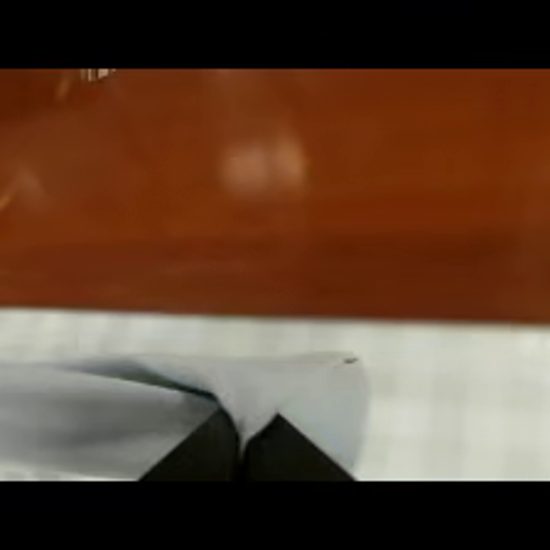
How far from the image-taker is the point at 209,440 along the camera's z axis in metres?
0.155

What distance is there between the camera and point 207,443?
0.152 m

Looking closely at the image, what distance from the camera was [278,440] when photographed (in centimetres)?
15.5

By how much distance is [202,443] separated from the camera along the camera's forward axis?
0.152m

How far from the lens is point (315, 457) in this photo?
14.3 centimetres

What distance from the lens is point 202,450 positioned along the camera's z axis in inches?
5.81
